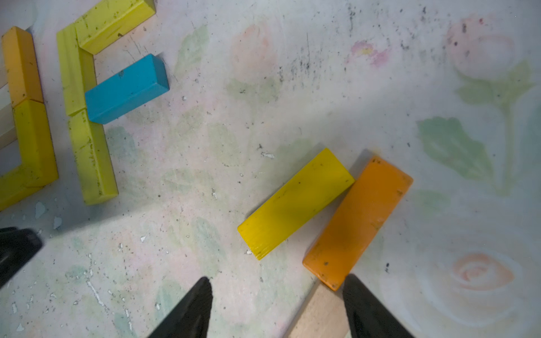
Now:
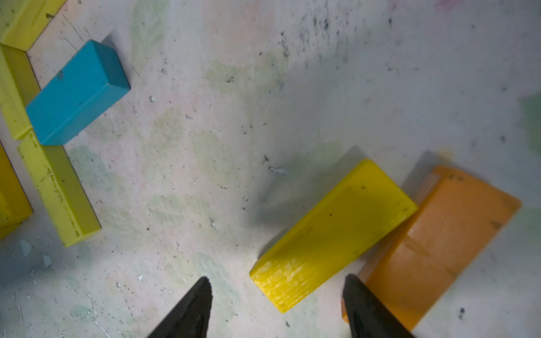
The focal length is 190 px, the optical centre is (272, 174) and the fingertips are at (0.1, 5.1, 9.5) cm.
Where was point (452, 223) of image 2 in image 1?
[374, 191]
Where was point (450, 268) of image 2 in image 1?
[373, 223]
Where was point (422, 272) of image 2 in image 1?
[356, 226]
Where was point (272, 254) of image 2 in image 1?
[255, 214]
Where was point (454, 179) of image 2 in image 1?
[375, 162]
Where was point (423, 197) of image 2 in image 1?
[359, 175]
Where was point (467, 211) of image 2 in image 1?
[383, 184]
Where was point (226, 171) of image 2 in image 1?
[230, 154]
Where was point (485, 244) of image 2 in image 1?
[394, 206]
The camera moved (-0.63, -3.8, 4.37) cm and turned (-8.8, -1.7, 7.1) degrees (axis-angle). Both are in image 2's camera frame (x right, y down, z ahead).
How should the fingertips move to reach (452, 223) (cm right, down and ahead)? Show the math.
Same point in image 1: (374, 191)
Lens distortion: small
With the camera's turn undone = (374, 191) rotated by (8.8, 1.7, -7.1) degrees = (381, 149)
Shift in y = 149 - 223 = -74 px
Pixels from centre = 149 - 174 = -25 px
Depth = (focal length * move down - pixels from centre * move ahead) / shift = (190 * (-3.8) - (-25) * 4.37) / (-74) = (-722 - (-109.25)) / (-74) = -612.75 / (-74) = 8.3 cm
Right of the camera = (x - centre x) * depth / focal length = (452 - 272) * 8.3 / 190 = 7.9 cm
Down from the camera = (y - centre y) * depth / focal length = (223 - 174) * 8.3 / 190 = 2.1 cm
Offset = (right, down, depth) - fingertips = (7.9, 2.1, 8.3) - (0.1, 5.1, 9.5) = (7.8, -3.0, -1.2) cm
Between the fingers? no
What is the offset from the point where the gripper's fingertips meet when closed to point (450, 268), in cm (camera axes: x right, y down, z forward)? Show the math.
Same point in image 1: (373, 223)
Lens distortion: small
With the camera's turn undone = (373, 223) rotated by (8.8, 1.7, -7.1) degrees = (381, 180)
Shift in y = 180 - 268 = -88 px
Pixels from centre = 180 - 174 = 6 px
Depth = (focal length * move down - pixels from centre * move ahead) / shift = (190 * (-3.8) - 6 * 4.37) / (-88) = (-722 - 26.22) / (-88) = -748.22 / (-88) = 8.5 cm
Right of the camera: about 8.0 cm
Down from the camera: about 3.9 cm
Offset = (right, down, depth) - fingertips = (8.0, 3.9, 8.5) - (0.1, 5.1, 9.5) = (7.9, -1.2, -1.0) cm
Between the fingers? no
